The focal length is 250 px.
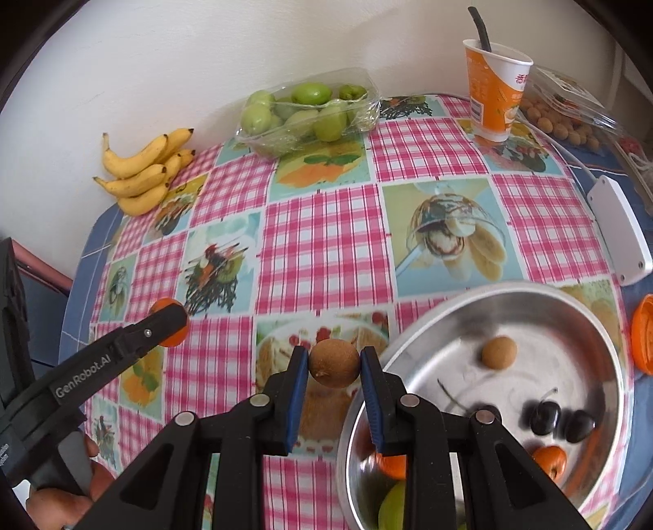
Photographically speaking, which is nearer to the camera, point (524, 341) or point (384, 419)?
point (384, 419)

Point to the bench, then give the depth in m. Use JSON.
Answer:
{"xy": [322, 245], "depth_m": 0.226}

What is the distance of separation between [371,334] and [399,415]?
4.44 inches

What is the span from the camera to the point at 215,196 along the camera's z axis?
11.78 inches

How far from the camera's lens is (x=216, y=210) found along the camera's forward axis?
286 mm

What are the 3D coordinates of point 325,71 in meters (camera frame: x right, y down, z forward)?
(-0.008, -0.318, 0.269)

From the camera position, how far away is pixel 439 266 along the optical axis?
191mm

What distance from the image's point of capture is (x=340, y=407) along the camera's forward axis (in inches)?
6.78

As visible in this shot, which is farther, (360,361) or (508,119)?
(508,119)

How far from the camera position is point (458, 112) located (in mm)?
255

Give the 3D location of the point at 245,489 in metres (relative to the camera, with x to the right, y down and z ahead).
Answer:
(-0.020, 0.048, 0.042)

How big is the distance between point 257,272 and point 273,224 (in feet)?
0.180

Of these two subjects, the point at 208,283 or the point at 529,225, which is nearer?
the point at 529,225

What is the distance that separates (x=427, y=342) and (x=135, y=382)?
339 millimetres

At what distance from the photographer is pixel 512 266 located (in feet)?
0.564

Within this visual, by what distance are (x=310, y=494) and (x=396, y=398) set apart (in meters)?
0.147

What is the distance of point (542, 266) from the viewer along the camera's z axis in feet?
0.533

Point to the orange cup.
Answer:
(494, 94)

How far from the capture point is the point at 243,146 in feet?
1.113
